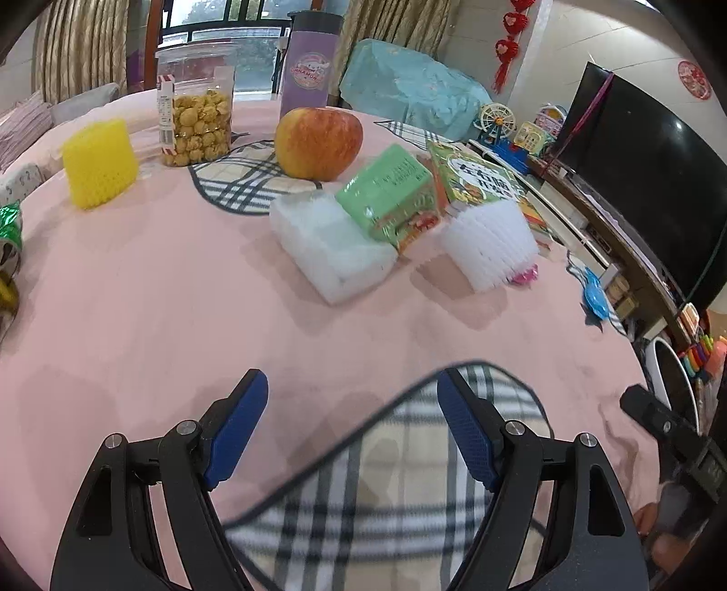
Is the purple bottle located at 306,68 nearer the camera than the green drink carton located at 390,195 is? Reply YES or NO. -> NO
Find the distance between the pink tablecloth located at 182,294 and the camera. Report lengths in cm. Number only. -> 14.7
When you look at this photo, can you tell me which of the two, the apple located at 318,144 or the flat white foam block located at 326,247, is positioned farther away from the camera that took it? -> apple
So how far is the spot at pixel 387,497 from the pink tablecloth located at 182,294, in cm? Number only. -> 15.6
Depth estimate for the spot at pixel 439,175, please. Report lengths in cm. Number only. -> 29.7
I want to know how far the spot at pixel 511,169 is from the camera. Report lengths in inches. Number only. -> 49.0
